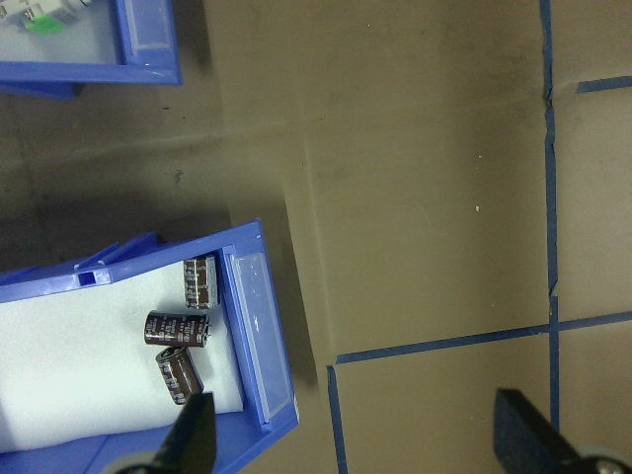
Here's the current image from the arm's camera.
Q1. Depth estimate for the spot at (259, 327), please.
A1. 39.4 centimetres.

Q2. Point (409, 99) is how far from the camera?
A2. 42.2 centimetres.

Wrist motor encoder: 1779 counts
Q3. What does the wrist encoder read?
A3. The wrist motor encoder reads 1779 counts.

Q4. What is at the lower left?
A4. It is a blue plastic bin with a white lining.

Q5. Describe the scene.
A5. A brown work surface is marked with strips of dark blue tape. Two blue plastic bins with white lining sit on the left, the nearer one holding three small brown cylindrical parts and the other partly out of view. Dark gripper fingers show at the bottom edge.

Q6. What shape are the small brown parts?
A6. Short cylinders

